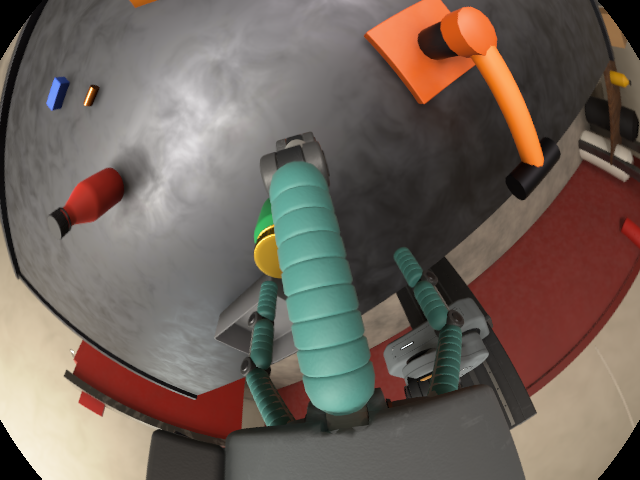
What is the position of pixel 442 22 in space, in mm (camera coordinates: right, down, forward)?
(115, -205, 111)

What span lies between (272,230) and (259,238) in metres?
0.02

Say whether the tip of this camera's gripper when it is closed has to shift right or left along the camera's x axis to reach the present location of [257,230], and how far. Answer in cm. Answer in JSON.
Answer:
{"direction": "left", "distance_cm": 7.1}

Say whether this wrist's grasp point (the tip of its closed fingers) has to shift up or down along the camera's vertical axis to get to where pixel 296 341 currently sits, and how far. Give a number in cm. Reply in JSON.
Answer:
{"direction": "down", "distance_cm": 2.3}

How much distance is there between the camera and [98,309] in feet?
1.24

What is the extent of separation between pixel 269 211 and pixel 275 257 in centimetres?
5.2

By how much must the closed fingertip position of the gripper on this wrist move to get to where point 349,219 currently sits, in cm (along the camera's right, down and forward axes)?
(3.6, -2.7, 13.0)

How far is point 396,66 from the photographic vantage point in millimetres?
185

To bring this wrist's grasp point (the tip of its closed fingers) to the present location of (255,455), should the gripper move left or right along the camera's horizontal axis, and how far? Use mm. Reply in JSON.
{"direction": "left", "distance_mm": 19}

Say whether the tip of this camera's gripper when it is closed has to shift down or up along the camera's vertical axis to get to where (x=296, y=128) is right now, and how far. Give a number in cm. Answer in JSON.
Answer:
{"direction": "up", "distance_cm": 12.7}

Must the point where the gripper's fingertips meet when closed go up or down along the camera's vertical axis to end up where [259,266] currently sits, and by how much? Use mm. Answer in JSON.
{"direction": "down", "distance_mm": 28}

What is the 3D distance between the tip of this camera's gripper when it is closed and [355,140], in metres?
0.14

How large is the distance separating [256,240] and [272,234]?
42mm

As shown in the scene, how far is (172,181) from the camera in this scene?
0.807 feet

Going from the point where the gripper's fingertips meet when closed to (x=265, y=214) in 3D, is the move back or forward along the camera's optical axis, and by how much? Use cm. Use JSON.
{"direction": "forward", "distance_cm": 5.3}

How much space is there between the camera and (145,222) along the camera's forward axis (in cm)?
27.1

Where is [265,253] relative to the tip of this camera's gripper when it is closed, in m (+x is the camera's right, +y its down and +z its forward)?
(-0.057, 0.015, 0.031)

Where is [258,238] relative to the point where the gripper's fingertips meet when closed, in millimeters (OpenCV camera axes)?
(-64, 0, 32)

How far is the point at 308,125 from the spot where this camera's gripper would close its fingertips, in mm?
144

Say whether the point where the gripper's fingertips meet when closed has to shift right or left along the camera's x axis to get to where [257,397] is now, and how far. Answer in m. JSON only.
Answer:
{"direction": "left", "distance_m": 0.041}
